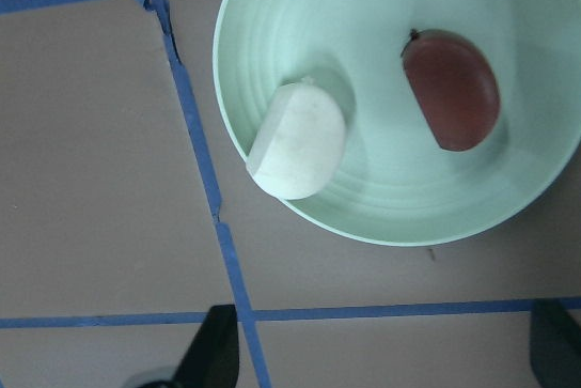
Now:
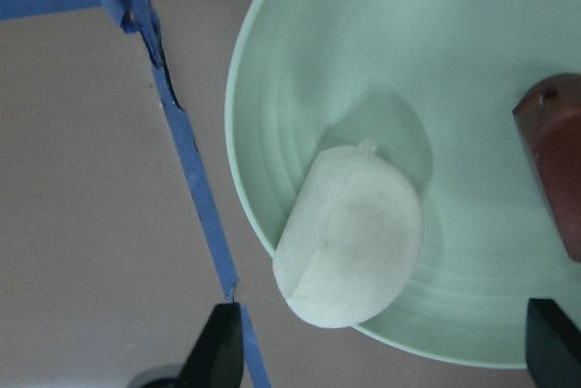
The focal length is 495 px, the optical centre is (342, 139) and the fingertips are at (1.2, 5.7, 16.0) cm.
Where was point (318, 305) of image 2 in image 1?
[275, 179]
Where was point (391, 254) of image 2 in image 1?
[322, 146]
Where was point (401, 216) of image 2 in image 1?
[328, 120]
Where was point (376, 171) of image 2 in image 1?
[312, 91]
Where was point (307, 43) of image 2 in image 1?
[266, 14]
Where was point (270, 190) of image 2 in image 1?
[244, 118]
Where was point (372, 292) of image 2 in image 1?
[311, 172]
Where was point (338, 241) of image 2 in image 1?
[286, 133]
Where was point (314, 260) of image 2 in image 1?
[271, 146]
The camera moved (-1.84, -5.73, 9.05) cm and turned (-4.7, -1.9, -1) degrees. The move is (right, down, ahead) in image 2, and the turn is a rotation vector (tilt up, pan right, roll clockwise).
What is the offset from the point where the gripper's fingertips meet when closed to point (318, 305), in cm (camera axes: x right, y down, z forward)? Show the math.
In image 1: (275, 179)
Lens distortion: small
Corrected for the turn = (275, 179) rotated by (4.7, 1.9, 1) degrees = (292, 137)
Parallax in y = 137 - 305 = -168 px
Pixels from centre = 137 - 139 = -2 px
Depth = (focal length * move down - pixels from centre * move ahead) / parallax = (495 * (-5.73) - (-2) * 9.05) / (-168) = (-2836.35 - (-18.1)) / (-168) = -2818.25 / (-168) = 16.8 cm
Right of the camera = (x - centre x) * depth / focal length = (318 - 342) * 16.8 / 495 = -0.8 cm
Down from the camera = (y - centre y) * depth / focal length = (305 - 139) * 16.8 / 495 = 5.6 cm
From the fingertips = (right, down, depth) - fingertips = (-0.8, 5.6, 16.8) - (1.2, 5.7, 16.0) = (-2.0, -0.1, 0.8) cm
Is that point where the fingertips would close? maybe
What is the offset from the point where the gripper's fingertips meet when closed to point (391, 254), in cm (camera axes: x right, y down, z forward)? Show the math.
In image 1: (322, 146)
Lens distortion: small
Corrected for the turn = (322, 146) rotated by (4.7, 1.9, 1) degrees = (339, 105)
Parallax in y = 105 - 254 = -149 px
Pixels from centre = 105 - 139 = -34 px
Depth = (focal length * move down - pixels from centre * move ahead) / parallax = (495 * (-5.73) - (-34) * 9.05) / (-149) = (-2836.35 - (-307.7)) / (-149) = -2528.65 / (-149) = 17.0 cm
Right of the camera = (x - centre x) * depth / focal length = (391 - 342) * 17.0 / 495 = 1.7 cm
Down from the camera = (y - centre y) * depth / focal length = (254 - 139) * 17.0 / 495 = 3.9 cm
From the fingertips = (right, down, depth) - fingertips = (1.7, 3.9, 17.0) - (1.2, 5.7, 16.0) = (0.5, -1.8, 1.0) cm
Is that point where the fingertips would close? maybe
